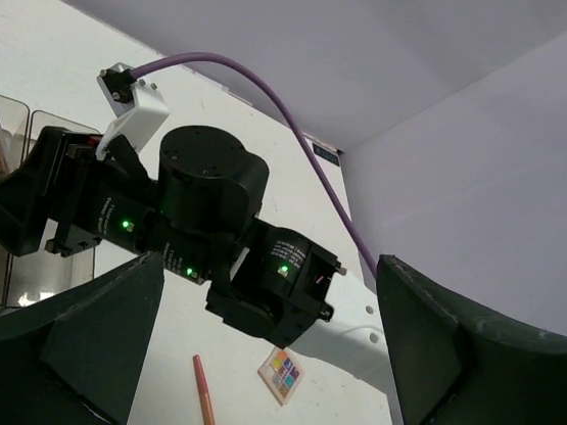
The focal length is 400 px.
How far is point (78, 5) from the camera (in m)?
0.63
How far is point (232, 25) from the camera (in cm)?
70.2
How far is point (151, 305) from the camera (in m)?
0.14
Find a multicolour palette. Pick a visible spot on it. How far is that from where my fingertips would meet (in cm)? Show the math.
Where the fingertips would meet: at (267, 261), depth ≈ 14.9 cm
Multicolour palette: at (282, 373), depth ≈ 64.7 cm
Ahead = object depth - fingertip depth = 64.7 - 14.9 = 49.8 cm
Right of the fingertips ≈ 0.5 cm
Down from the fingertips ≈ 23.7 cm
Distance = sqrt(ahead^2 + right^2 + down^2) = sqrt(49.8^2 + 0.5^2 + 23.7^2) = 55.2 cm
